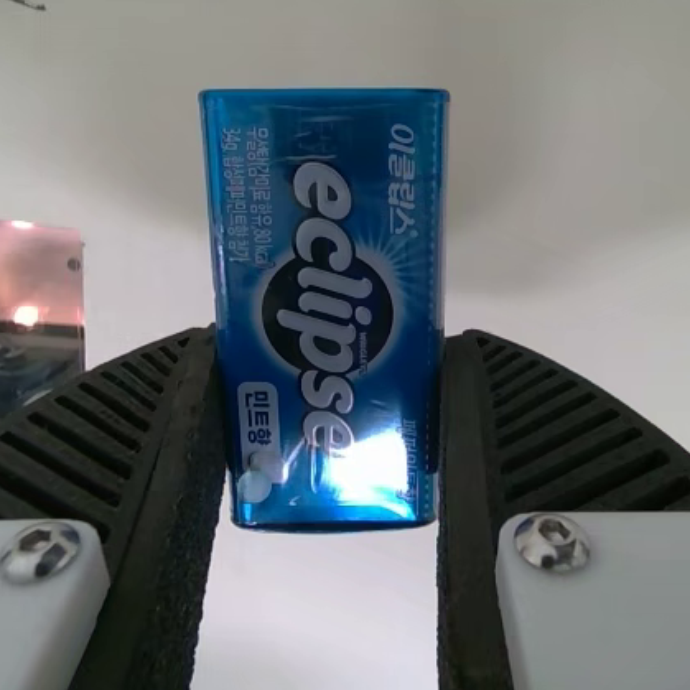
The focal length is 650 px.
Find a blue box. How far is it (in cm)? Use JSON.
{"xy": [326, 178], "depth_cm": 9.8}
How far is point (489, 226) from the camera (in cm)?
17.4
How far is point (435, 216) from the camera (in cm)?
10.1
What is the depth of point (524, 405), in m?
0.094
